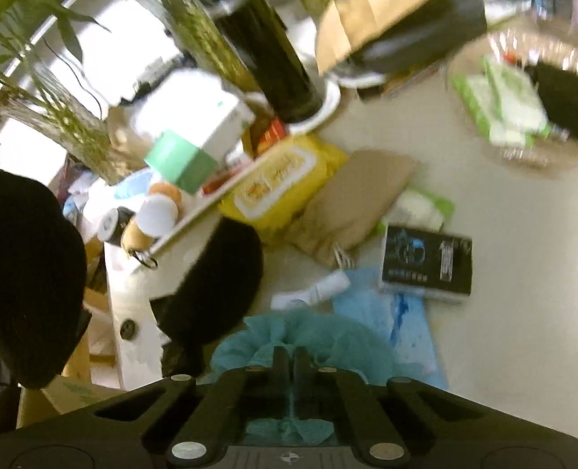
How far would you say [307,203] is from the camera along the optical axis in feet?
1.127

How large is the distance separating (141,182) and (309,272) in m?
0.313

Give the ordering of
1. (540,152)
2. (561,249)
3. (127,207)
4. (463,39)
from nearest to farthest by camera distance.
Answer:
(561,249) < (540,152) < (463,39) < (127,207)

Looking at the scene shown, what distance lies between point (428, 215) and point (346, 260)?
0.086 meters

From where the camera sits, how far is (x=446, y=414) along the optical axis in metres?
0.067

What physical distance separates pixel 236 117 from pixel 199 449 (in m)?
0.394

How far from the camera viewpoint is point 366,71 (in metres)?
0.389

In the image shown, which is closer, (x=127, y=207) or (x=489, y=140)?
(x=489, y=140)

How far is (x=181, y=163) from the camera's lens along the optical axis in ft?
1.267

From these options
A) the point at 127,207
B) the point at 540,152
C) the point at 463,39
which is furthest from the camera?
the point at 127,207

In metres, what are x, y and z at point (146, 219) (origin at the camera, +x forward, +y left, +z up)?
(0.411, 0.184, 0.023)

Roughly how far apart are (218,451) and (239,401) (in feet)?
0.075

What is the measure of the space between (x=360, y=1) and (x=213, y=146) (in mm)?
265

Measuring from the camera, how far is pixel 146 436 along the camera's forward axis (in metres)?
0.054

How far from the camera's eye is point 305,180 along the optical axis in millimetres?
342

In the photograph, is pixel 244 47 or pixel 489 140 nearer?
pixel 489 140

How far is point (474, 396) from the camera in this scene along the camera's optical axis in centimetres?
20.9

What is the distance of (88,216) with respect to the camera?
21.75 inches

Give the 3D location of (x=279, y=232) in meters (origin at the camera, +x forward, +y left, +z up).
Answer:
(0.353, 0.010, 0.002)

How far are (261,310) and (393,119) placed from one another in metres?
0.271

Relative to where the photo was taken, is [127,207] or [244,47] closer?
[244,47]

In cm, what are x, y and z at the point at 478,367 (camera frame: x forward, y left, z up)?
(21.8, -14.9, -10.0)

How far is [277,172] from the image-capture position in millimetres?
361
